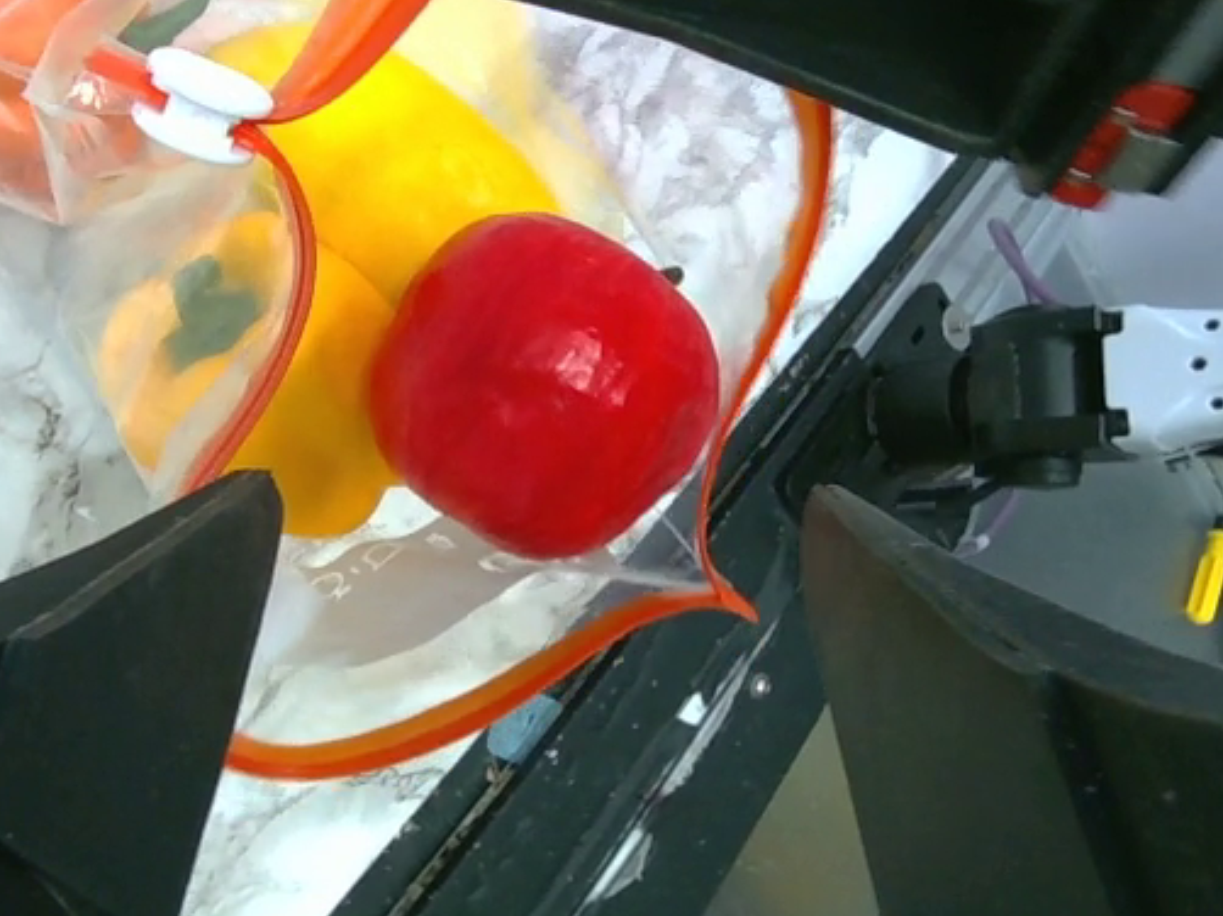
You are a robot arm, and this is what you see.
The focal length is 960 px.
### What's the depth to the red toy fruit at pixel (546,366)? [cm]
Roughly 19.5 cm.

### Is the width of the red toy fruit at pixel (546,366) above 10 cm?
No.

